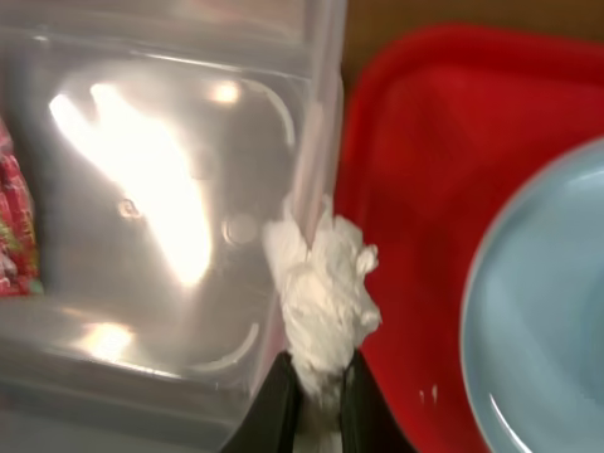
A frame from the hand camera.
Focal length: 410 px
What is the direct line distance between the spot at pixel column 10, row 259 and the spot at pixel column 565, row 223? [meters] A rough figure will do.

0.28

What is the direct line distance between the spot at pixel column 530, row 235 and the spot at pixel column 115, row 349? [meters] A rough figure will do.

0.21

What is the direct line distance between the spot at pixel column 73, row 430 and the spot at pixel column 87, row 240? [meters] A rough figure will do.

0.10

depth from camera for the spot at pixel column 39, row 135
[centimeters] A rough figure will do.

22

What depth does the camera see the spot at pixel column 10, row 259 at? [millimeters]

216

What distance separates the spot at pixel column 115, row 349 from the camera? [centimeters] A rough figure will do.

21

